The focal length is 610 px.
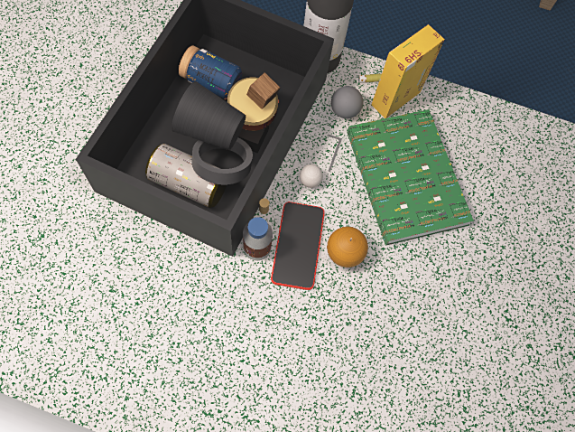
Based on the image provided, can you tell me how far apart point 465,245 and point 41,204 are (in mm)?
709

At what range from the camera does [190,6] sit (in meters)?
1.03

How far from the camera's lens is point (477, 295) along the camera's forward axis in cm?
99.0

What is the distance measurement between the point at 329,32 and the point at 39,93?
1.724ft

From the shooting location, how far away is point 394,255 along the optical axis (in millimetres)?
1008

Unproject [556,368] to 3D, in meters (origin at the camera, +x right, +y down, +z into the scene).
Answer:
(0.418, 0.236, 0.954)

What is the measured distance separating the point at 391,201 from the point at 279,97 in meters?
0.28

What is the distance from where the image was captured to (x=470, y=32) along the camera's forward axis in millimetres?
2185

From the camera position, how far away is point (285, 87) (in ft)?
3.65

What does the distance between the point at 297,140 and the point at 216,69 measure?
0.19 meters

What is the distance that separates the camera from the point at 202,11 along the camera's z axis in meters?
1.09

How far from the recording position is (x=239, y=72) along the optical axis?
3.367 feet

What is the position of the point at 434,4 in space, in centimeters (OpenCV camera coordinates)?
(53.3, -76.4, 222.3)

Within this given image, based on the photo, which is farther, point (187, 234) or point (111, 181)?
point (187, 234)

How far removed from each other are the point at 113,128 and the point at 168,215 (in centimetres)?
16.3

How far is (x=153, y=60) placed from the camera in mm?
987

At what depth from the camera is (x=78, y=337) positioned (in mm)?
929

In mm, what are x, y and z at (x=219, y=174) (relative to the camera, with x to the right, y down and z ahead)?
(-104, -63, 937)

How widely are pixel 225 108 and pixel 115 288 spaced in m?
0.33

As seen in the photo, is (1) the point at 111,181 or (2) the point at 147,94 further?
(2) the point at 147,94
